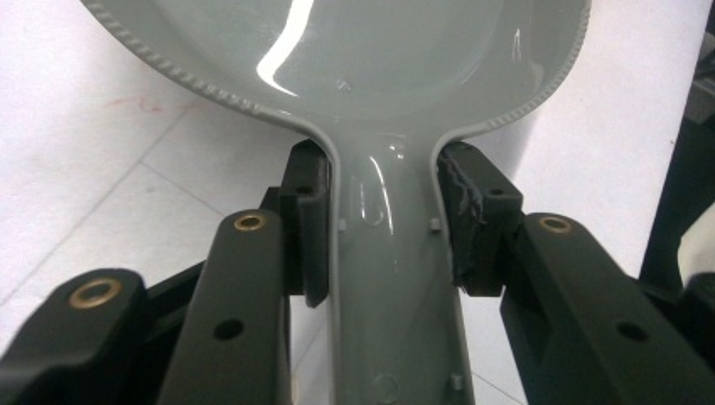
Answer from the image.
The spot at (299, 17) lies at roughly 12.7 cm from the camera.
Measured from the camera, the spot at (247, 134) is 15.3 cm away.
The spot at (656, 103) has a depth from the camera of 19.2 cm.
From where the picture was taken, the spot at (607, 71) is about 19.4 cm away.
